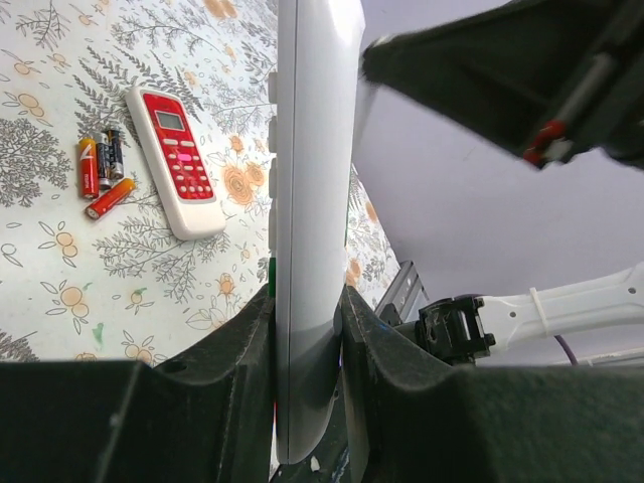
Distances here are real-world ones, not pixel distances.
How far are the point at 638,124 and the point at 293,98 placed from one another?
0.17m

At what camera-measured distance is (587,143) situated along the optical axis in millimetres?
165

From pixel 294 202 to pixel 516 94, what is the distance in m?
0.13

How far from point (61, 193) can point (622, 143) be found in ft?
1.03

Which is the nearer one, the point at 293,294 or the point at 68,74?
the point at 293,294

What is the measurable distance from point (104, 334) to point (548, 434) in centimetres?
26.3

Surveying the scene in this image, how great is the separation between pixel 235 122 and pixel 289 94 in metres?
0.40

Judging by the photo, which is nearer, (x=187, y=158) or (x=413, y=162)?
(x=187, y=158)

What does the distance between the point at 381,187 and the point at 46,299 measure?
0.65m

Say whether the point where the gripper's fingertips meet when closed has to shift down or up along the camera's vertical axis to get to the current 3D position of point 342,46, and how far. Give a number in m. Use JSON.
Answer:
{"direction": "up", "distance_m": 0.059}

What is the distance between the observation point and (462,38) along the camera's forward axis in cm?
16.6

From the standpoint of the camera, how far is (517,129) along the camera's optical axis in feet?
0.56

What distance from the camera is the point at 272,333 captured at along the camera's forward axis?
0.11m

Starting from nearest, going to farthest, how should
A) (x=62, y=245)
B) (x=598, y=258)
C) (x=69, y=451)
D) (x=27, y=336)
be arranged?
(x=69, y=451)
(x=27, y=336)
(x=62, y=245)
(x=598, y=258)

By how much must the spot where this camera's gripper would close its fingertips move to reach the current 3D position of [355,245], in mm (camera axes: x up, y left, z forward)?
(18, -66, 470)

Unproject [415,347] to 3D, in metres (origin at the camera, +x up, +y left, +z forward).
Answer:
(-0.023, -0.022, 0.087)

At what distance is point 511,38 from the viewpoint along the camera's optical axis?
0.16m

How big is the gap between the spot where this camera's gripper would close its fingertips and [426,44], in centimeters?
11.7

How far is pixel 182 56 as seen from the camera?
0.41 metres

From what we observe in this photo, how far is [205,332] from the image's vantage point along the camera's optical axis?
311mm

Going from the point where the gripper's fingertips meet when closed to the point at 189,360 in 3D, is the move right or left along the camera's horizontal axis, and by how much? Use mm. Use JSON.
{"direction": "left", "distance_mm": 23}

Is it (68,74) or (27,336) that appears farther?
(68,74)

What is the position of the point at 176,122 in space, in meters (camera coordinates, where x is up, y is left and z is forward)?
(0.107, 0.120, 0.342)

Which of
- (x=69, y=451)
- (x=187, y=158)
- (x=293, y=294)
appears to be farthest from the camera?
(x=187, y=158)

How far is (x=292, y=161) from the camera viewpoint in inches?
3.42

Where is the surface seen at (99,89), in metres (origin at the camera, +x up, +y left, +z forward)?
(0.122, 0.168, 0.305)

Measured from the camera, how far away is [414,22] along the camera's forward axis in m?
0.69
